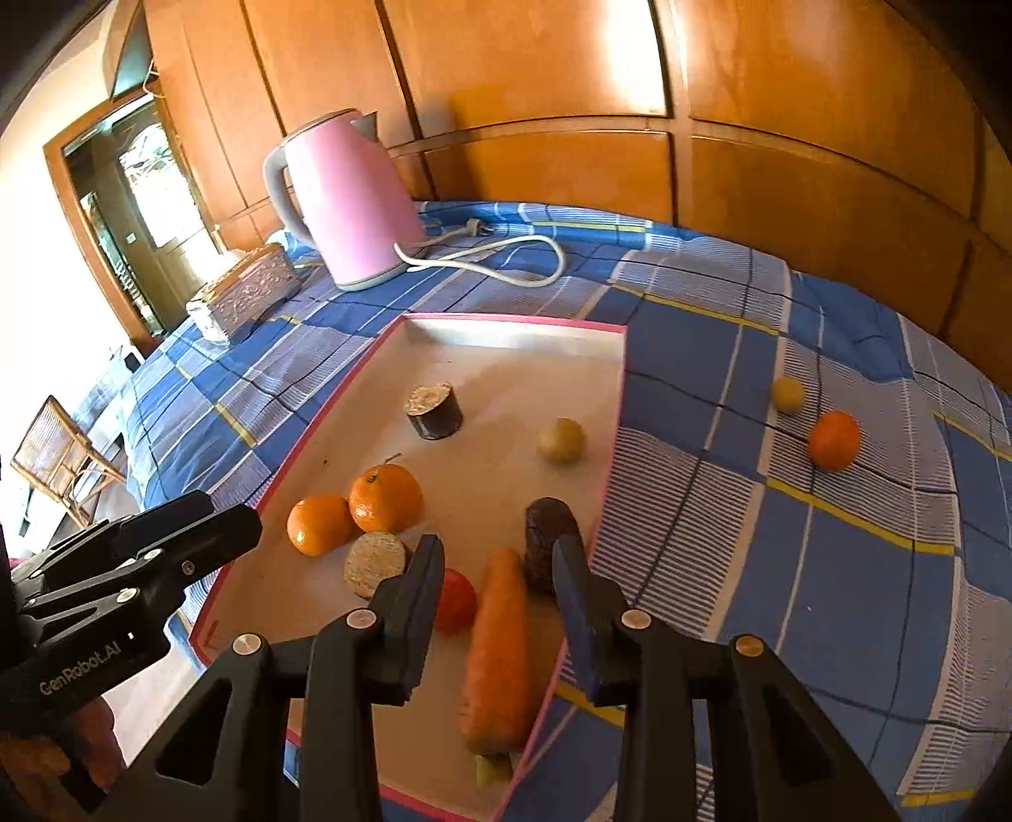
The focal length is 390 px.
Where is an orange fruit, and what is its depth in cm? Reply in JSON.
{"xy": [384, 497], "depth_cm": 19.1}
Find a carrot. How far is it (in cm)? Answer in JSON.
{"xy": [497, 712], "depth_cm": 11.9}
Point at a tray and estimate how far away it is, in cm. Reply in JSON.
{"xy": [518, 372], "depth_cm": 28.1}
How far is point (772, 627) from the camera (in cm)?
13.8
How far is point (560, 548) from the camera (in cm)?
11.0
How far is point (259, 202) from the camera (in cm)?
77.6
